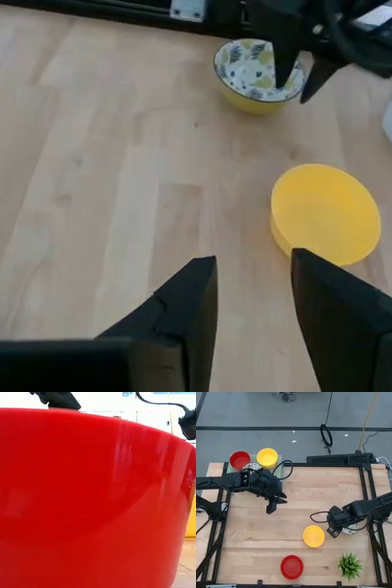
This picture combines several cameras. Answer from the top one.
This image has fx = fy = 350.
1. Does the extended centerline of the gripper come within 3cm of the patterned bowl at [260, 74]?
No
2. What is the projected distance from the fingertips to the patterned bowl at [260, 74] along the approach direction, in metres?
About 0.437m
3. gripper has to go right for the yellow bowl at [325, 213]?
Yes
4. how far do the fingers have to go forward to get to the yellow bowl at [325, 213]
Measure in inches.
About 11.4in
